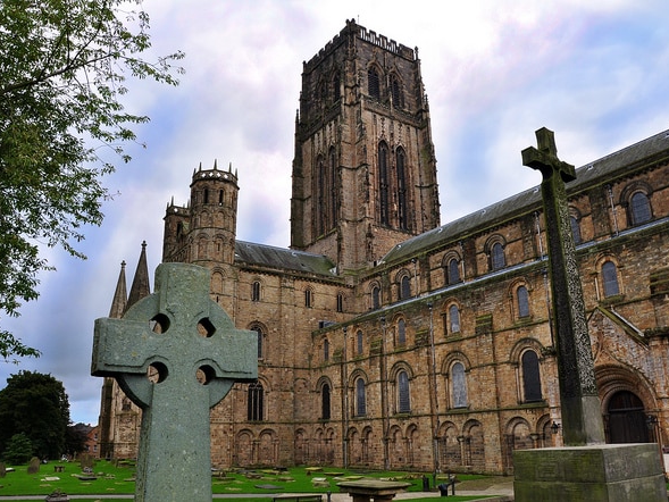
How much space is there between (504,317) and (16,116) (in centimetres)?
2445

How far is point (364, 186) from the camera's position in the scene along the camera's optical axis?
51.5m

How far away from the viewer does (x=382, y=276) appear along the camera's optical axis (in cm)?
4481

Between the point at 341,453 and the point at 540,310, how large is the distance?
1859cm

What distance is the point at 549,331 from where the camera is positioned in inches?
1042

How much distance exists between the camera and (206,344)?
5.15m

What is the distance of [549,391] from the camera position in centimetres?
2249

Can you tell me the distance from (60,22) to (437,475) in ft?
90.8

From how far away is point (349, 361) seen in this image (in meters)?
40.2

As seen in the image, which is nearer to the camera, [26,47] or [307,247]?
[26,47]

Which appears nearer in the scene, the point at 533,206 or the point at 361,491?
the point at 361,491

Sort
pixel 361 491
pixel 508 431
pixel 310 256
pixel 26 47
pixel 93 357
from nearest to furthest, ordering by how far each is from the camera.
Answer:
pixel 93 357
pixel 26 47
pixel 361 491
pixel 508 431
pixel 310 256

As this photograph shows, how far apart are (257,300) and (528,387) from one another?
73.3 ft

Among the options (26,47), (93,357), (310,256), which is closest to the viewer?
(93,357)

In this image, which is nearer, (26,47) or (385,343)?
(26,47)

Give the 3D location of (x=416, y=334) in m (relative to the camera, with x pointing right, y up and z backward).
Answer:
(5.05, -5.16, -34.64)

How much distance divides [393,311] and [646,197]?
1635 centimetres

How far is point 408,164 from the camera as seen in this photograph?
56372 mm

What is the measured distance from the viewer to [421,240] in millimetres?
45999

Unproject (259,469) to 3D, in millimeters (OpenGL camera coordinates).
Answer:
(-5001, -14580, -37485)

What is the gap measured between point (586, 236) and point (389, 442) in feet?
56.1

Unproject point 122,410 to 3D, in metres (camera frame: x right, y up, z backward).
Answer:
(-16.70, -12.54, -44.28)

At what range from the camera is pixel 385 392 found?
36.1 metres
